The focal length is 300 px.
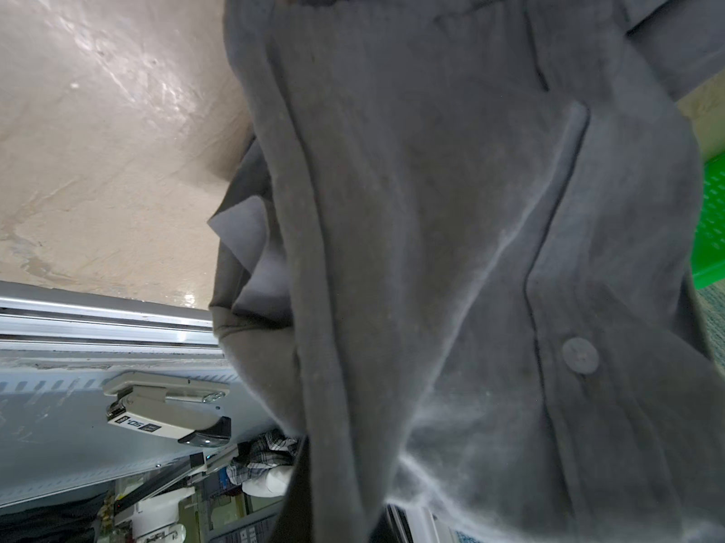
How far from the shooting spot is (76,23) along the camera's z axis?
0.083 meters

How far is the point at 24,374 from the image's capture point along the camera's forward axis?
203 mm

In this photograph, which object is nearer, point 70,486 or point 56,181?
point 56,181

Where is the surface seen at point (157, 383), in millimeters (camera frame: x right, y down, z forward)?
(-202, 103, 281)

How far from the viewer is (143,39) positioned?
0.093 meters

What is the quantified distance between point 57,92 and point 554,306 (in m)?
0.198

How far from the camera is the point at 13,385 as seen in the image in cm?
20.7

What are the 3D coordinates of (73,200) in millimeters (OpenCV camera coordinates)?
(-132, -30, 124)

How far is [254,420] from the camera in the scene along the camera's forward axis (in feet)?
1.961

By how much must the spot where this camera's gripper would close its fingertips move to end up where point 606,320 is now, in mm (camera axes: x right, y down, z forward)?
(107, -30, 38)

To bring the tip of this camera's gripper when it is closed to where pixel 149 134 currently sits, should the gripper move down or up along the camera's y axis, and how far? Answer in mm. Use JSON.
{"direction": "up", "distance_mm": 102}

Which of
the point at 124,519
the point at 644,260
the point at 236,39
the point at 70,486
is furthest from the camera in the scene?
the point at 124,519

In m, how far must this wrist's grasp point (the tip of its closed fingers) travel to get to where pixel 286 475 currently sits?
0.751

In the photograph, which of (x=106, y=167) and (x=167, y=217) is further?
(x=167, y=217)

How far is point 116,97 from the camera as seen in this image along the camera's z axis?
0.102 m

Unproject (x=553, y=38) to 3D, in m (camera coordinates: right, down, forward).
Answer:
(0.073, -0.084, 0.123)

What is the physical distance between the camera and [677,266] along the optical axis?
14.8 centimetres

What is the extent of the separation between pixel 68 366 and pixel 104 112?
0.213 metres

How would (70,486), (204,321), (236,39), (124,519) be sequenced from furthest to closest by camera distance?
(124,519) → (70,486) → (204,321) → (236,39)

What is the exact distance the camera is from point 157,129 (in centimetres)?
11.6

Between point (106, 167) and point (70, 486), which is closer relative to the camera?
point (106, 167)

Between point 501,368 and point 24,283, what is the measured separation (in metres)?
0.237

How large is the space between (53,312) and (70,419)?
19.8 cm

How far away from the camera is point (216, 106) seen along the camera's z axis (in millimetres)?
119

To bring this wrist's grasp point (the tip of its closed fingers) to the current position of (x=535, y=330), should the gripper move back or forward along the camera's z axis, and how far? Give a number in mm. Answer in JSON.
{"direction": "forward", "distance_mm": 31}

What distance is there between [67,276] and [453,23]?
22.3 centimetres

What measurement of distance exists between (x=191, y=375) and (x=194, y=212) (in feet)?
0.754
